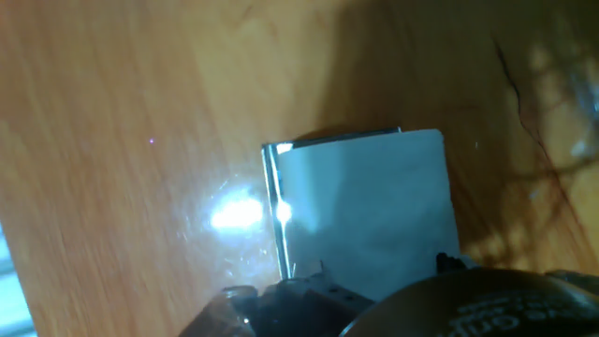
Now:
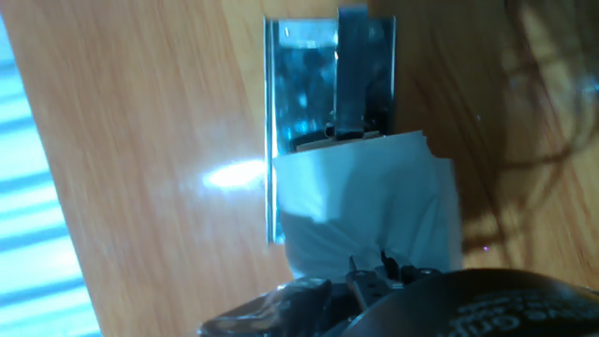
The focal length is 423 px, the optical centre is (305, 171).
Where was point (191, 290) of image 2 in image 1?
out of view
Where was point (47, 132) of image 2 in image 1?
[28, 276]
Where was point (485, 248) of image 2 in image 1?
out of view
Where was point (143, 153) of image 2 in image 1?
[133, 294]
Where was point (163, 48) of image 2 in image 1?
[153, 179]
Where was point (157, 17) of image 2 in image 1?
[147, 147]
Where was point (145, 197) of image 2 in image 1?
out of view
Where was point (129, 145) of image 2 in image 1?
[118, 286]
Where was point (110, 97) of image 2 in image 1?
[97, 235]
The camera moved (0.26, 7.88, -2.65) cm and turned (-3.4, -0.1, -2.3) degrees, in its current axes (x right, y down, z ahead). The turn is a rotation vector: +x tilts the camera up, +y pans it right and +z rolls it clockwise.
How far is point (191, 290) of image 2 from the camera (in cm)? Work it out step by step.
In image 1: out of view, so can't triangulate
Estimated depth ≈ 34.7 cm
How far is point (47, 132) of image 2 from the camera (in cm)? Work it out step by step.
In image 1: (28, 276)
Lens distortion: small
Corrected for the turn = (28, 276) rotated by (3.4, 0.1, 2.3) degrees = (29, 239)
Disparity in y = 239 − 132 = 107 px
Pixels from centre = 239 − 171 = 68 px
Depth = (focal length × move down − pixels from centre × move ahead) / disparity = (423 × 7.88 − 68 × (-2.65)) / 107 = (3333.24 − (-180.2)) / 107 = 3513.44 / 107 = 32.8 cm
